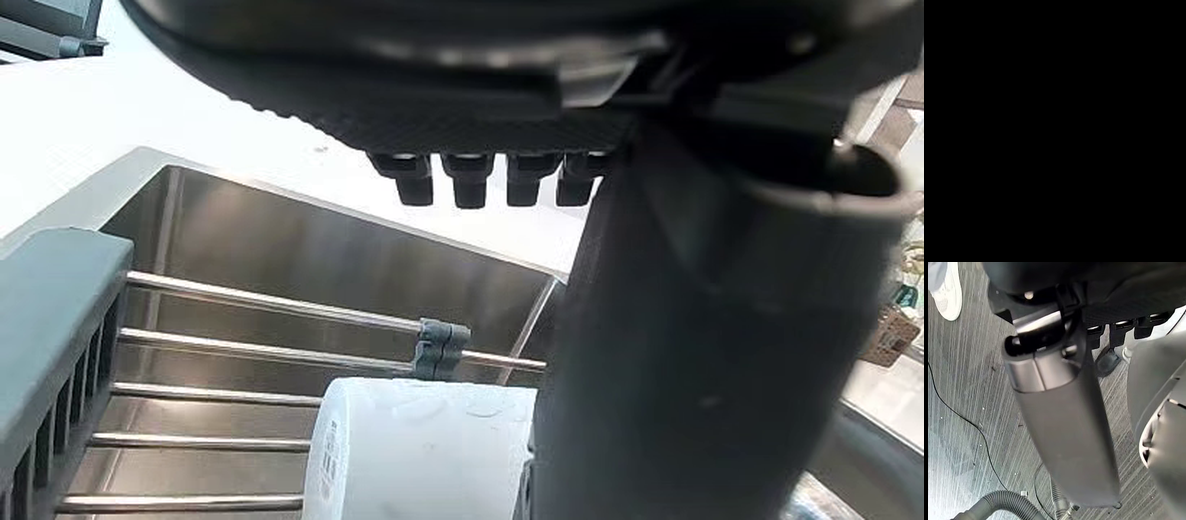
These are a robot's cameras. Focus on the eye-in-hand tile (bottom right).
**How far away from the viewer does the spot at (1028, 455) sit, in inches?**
About 30.8 inches from the camera.

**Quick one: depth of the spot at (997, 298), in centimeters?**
Roughly 5.0 centimeters from the viewpoint.

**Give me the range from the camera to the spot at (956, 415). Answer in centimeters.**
Around 88.3 centimeters.

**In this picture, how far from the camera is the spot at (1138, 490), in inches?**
Its depth is about 26.7 inches.

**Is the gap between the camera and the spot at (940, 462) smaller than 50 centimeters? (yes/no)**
No

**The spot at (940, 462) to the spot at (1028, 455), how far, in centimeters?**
About 73.8 centimeters apart.

